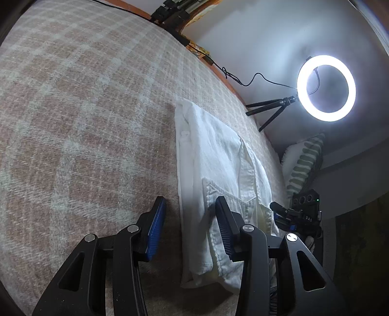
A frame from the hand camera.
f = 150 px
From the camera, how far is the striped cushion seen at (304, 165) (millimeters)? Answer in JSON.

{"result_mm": 764}

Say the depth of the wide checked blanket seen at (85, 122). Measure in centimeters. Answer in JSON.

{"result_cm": 9.2}

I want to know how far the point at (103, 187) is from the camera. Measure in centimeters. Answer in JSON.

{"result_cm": 9.3}

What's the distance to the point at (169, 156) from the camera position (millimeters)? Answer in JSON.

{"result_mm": 150}

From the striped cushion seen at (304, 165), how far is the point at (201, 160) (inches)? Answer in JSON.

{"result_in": 37.3}

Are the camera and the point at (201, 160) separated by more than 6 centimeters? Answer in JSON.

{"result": true}

